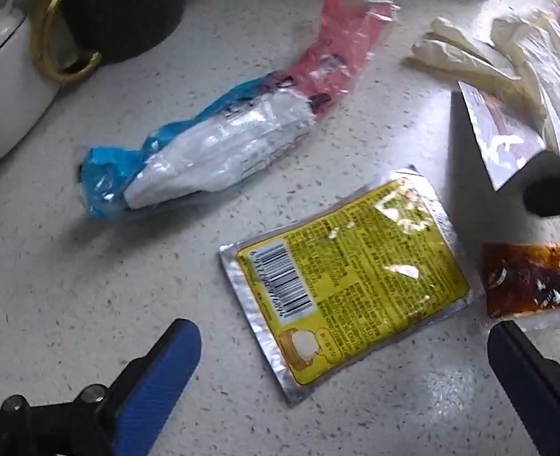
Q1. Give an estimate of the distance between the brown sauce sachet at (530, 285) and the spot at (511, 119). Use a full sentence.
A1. Taking depth into account, the brown sauce sachet at (530, 285) and the spot at (511, 119) are 108 mm apart.

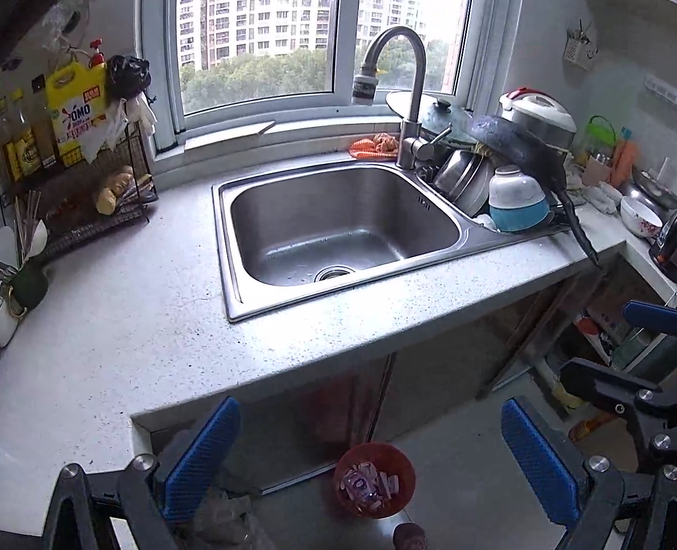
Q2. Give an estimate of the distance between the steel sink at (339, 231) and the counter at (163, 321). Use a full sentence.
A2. Taking depth into account, the steel sink at (339, 231) and the counter at (163, 321) are 521 mm apart.

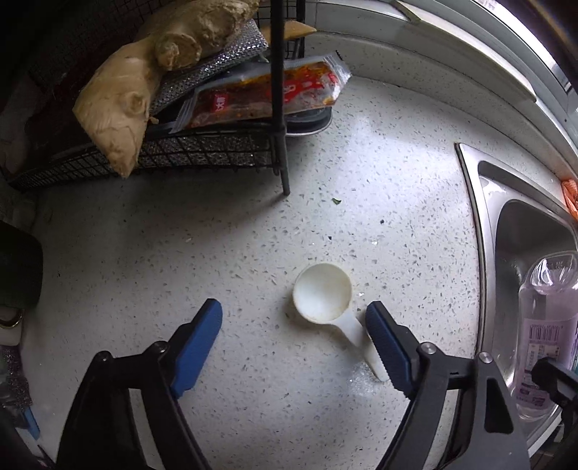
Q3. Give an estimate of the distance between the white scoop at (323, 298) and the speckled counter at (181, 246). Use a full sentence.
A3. Taking depth into account, the white scoop at (323, 298) and the speckled counter at (181, 246) are 92 mm apart.

